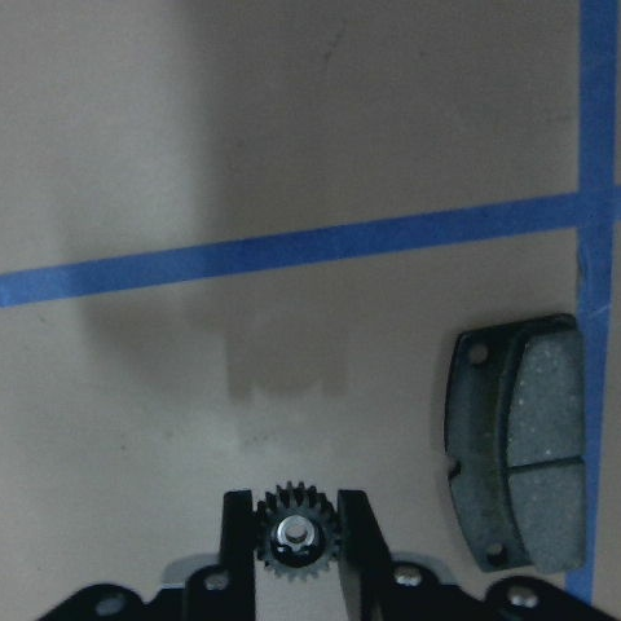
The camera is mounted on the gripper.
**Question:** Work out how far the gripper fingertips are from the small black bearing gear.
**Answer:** 0.7 cm

